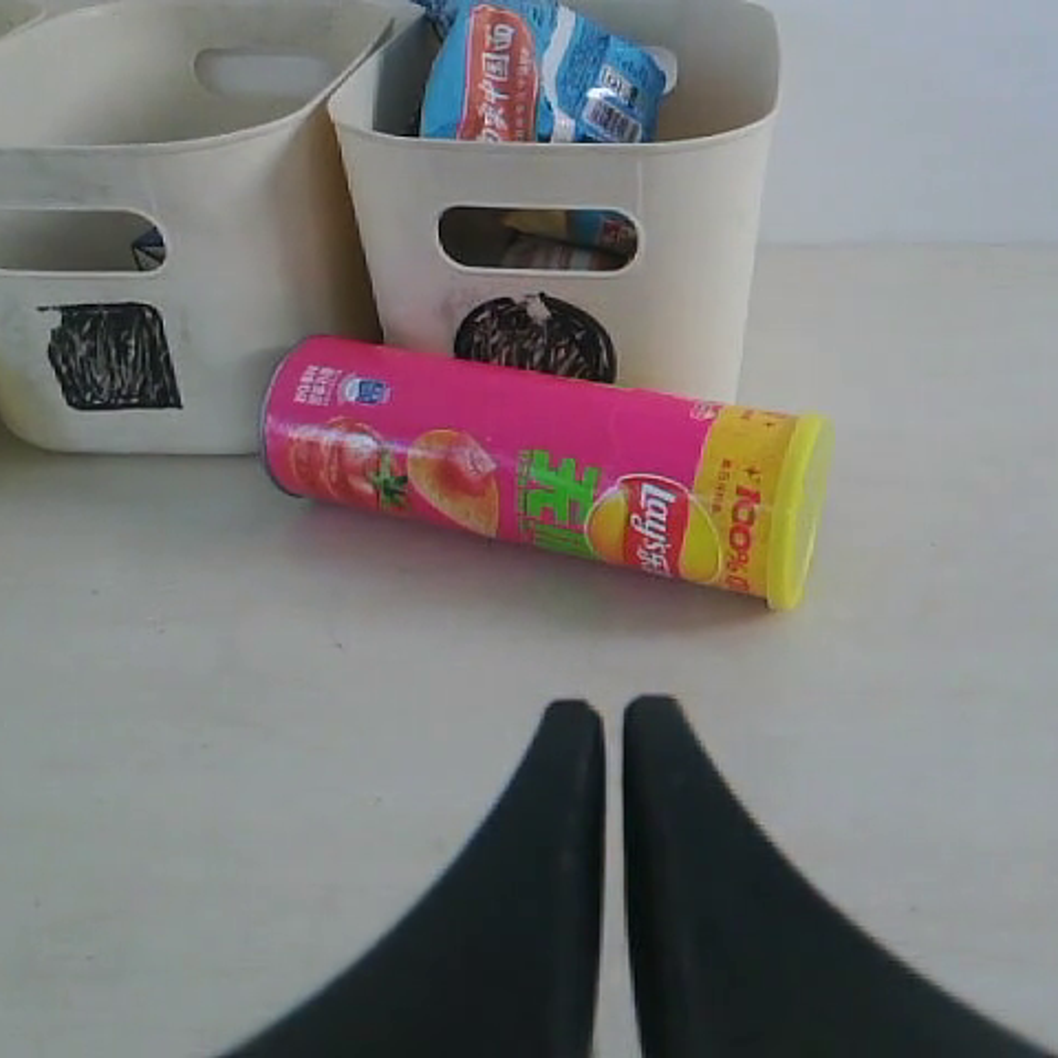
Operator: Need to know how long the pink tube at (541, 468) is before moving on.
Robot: 21.3 cm.
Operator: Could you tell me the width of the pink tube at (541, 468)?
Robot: 6.1 cm.
